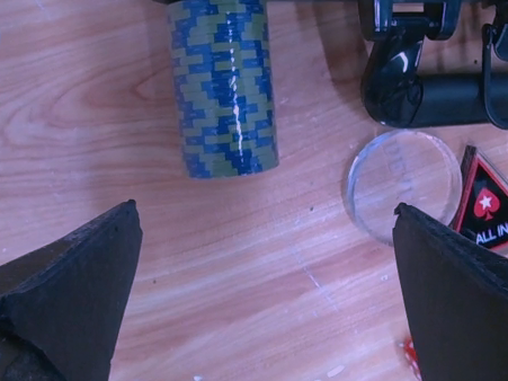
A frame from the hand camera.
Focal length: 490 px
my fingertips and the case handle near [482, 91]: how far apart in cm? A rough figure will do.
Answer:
13 centimeters in a straight line.
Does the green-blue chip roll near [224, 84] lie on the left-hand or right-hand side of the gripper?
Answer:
Going by the photo, left.
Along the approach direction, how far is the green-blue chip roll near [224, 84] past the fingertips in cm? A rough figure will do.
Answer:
About 5 centimeters, forward only.
